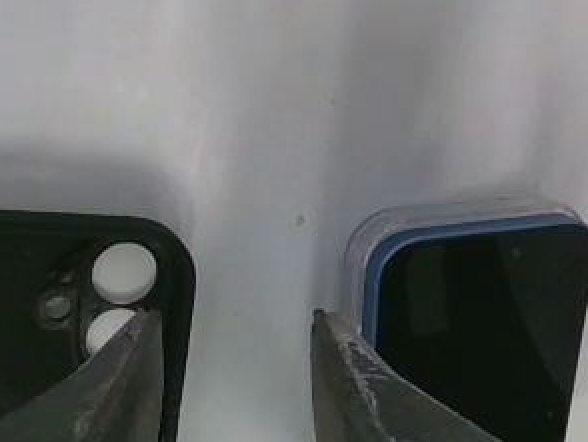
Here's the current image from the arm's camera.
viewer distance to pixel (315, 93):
20.1 cm
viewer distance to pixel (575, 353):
23.9 cm
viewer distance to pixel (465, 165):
22.5 cm
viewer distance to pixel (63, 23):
17.2 cm
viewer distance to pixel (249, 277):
20.8 cm
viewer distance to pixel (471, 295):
21.8 cm
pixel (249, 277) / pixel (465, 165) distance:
7.0 cm
